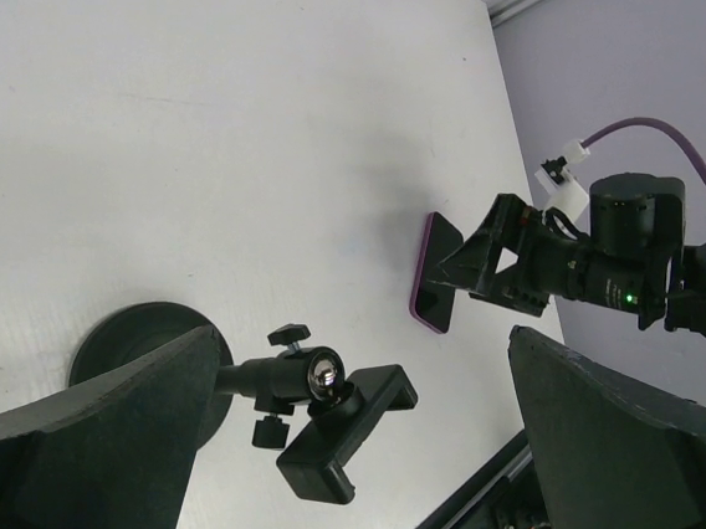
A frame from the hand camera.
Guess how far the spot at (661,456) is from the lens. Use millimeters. 69 mm from the camera.
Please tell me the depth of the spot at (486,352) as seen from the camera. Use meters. Depth: 0.663 m.
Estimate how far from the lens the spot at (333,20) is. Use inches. The depth is 21.9 in.
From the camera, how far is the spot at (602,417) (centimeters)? Close to 8.8 cm.
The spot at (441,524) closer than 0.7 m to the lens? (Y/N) Y
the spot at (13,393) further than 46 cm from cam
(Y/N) N
